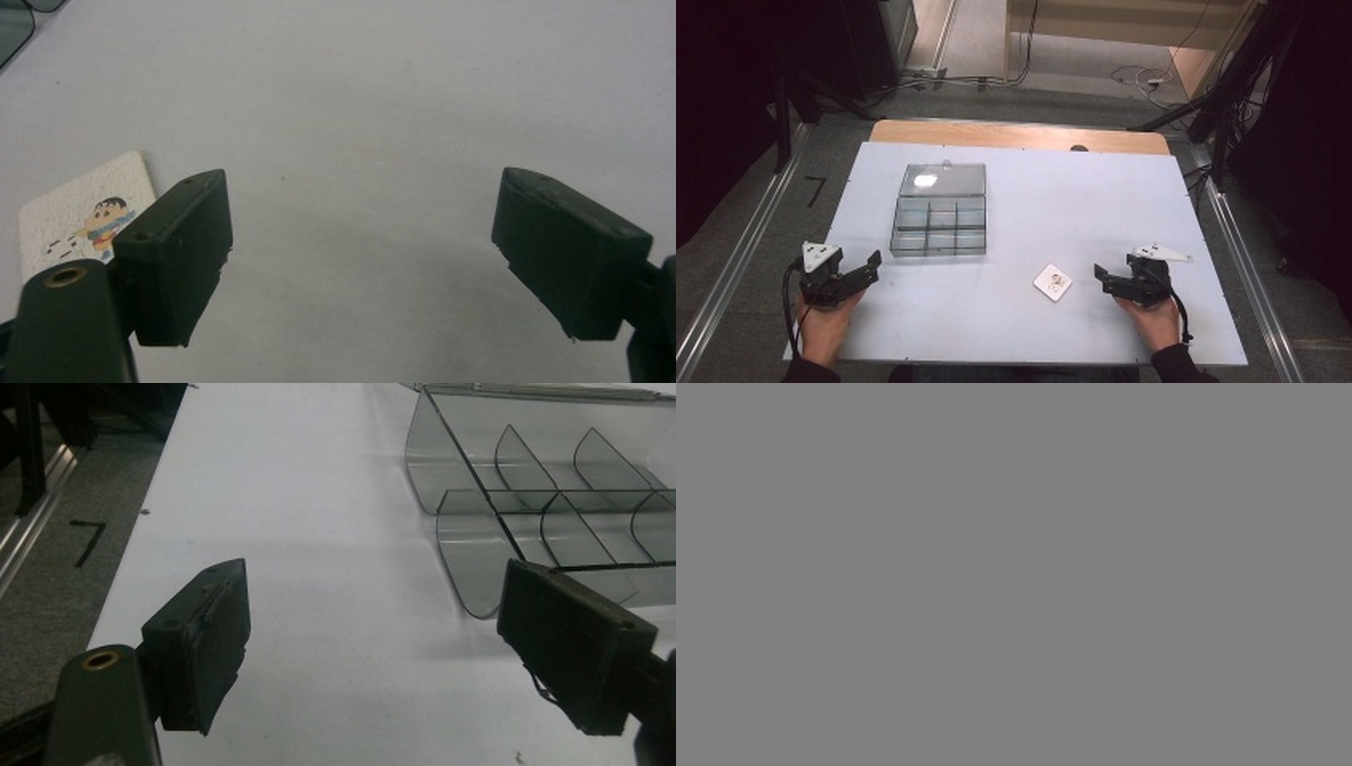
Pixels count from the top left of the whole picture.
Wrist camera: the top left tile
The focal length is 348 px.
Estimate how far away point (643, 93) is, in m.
0.14
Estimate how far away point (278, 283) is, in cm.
12.5
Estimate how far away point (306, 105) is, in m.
0.16
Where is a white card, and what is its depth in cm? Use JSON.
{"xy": [85, 218], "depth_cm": 14.1}
